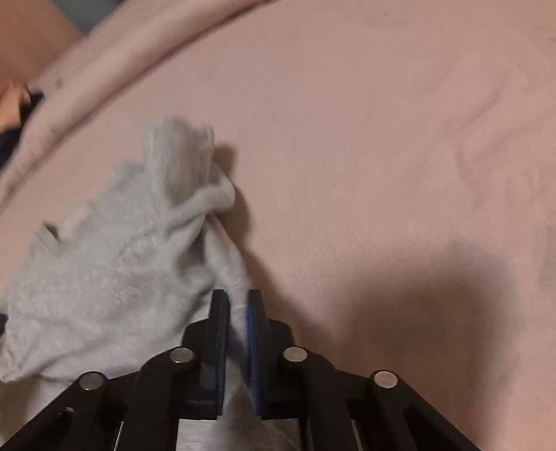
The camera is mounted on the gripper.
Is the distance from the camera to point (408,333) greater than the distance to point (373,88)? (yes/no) no
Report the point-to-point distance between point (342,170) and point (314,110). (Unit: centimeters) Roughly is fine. 7 centimeters
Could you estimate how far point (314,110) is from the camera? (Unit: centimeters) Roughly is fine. 23 centimeters
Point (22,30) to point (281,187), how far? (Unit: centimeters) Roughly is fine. 147 centimeters
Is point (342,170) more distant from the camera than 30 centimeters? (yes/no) no
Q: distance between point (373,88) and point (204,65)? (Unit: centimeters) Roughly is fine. 26 centimeters
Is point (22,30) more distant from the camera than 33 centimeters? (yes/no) yes
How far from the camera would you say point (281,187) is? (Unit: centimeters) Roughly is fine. 20 centimeters
